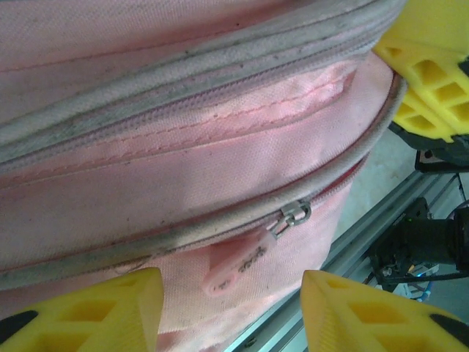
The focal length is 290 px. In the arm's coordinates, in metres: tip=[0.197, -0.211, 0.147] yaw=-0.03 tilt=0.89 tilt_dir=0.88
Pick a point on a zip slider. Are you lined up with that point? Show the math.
Zip slider: at (292, 216)
Spot straight below the gripper: (217, 280)
Gap right in the image ≈ 0.016 m
Gap up in the image ≈ 0.022 m
Image right, in the arm's axes = (cos(yaw), sin(yaw)) = (cos(-0.03), sin(-0.03)) = (1.000, -0.030)
Image up, in the arm's axes = (-sin(yaw), cos(yaw)) = (0.030, 1.000)
Move = gap right × image right + gap up × image up = 0.016 × (1.000, -0.030) + 0.022 × (0.030, 1.000) = (0.017, 0.022) m
Target = tip + move = (0.197, -0.211) + (0.017, 0.022) = (0.214, -0.189) m
Length of the move = √(0.017² + 0.022²) = 0.028 m
Lined up (within 0.02 m)? 0.028 ≥ 0.02, so no
